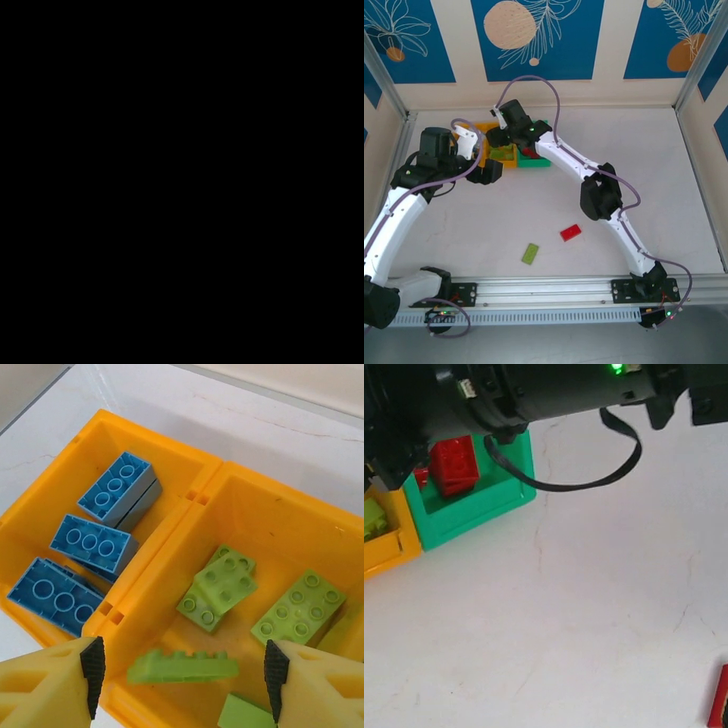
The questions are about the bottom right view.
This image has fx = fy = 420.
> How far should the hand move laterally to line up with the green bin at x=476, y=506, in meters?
left: 0.031 m
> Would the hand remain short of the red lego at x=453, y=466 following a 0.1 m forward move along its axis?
yes
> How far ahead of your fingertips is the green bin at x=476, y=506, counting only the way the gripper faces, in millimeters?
271 mm
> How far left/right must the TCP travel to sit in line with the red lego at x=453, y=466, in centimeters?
left: 5.2 cm
